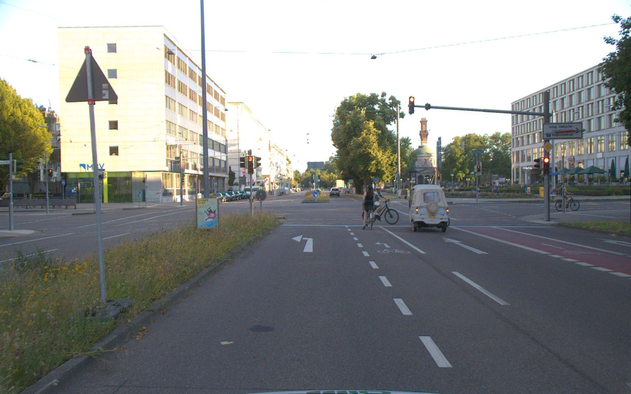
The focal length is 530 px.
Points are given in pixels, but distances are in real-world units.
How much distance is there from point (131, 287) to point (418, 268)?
19.0ft

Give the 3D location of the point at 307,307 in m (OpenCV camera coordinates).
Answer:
(-0.17, 1.42, 6.96)

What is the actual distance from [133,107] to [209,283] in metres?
68.5

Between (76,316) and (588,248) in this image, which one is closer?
(76,316)

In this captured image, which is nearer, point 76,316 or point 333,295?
point 76,316

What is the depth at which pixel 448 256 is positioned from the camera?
1269 centimetres

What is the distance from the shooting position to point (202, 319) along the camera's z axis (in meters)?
6.26

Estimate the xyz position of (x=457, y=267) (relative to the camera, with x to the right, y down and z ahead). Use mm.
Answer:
(2770, 1426, 10765)

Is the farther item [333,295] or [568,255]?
[568,255]

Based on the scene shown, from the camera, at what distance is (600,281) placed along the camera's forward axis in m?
9.05

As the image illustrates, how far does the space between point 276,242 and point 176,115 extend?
67839mm

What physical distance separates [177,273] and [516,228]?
55.9 feet

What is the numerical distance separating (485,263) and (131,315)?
25.7ft

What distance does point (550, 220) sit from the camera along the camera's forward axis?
26.7 metres

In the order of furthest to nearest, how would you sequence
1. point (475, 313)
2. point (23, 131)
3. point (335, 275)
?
point (23, 131), point (335, 275), point (475, 313)

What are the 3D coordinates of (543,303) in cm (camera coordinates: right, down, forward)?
(310, 145, 739)

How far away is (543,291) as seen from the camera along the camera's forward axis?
8.24 meters

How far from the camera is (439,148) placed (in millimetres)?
62055

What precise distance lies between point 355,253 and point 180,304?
21.2 ft

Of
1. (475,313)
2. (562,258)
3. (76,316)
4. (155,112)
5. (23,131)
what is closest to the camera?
(76,316)

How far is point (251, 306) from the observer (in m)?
6.95

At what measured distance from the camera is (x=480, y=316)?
663 cm

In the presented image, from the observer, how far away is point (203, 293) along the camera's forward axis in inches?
306
